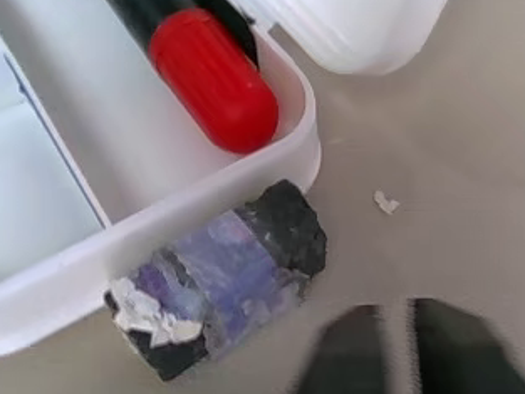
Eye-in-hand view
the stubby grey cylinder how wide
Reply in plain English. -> I'd say 21 mm.
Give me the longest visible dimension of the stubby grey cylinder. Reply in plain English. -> I make the stubby grey cylinder about 37 mm.
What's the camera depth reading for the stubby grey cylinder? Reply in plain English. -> 107 mm.
